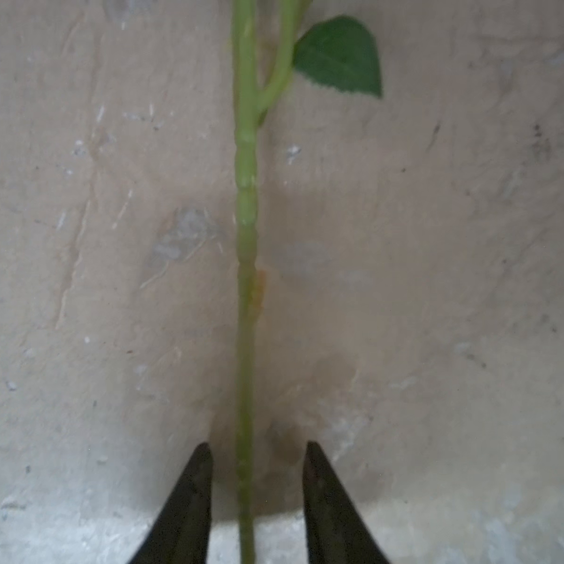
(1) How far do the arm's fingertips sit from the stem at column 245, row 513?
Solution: 0.019m
